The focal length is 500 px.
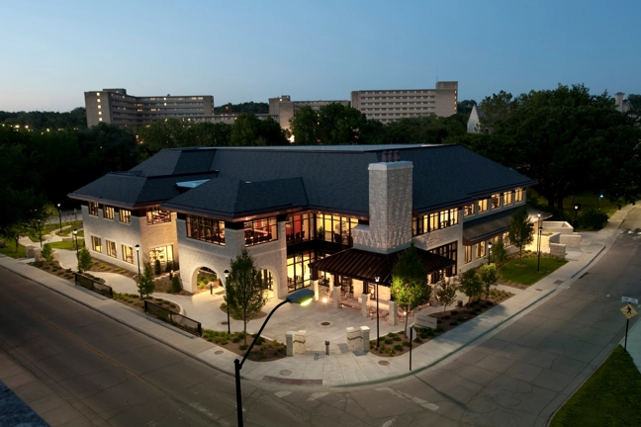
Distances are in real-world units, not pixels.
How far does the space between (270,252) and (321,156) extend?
10.8 metres

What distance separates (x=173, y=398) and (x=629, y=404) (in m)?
19.7

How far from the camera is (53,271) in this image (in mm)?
44656

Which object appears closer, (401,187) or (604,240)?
(401,187)

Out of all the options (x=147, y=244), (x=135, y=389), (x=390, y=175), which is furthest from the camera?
(x=147, y=244)

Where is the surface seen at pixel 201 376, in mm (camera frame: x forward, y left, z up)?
(24859, 5965, -8143)

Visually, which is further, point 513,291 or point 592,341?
point 513,291

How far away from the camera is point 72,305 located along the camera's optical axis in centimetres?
3581

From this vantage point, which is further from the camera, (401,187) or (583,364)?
(401,187)

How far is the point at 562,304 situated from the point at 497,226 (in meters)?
12.2

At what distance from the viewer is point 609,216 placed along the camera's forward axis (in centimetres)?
6750

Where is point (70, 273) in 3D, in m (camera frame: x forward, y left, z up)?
(43.88, 22.06, -5.29)

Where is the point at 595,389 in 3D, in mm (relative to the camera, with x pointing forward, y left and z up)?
(22281, -12312, -7920)

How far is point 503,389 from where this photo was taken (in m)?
22.8

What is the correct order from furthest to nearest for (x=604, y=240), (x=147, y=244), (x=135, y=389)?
(x=604, y=240) → (x=147, y=244) → (x=135, y=389)

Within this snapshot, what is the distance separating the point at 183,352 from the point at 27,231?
102 feet

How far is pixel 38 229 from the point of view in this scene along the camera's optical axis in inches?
1946

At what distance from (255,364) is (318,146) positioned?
36263mm

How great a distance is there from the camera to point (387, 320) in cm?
3206

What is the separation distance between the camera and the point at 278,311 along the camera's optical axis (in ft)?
112

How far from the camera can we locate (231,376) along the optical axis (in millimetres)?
24766

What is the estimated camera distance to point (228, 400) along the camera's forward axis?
22.4 meters

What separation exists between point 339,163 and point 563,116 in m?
39.5
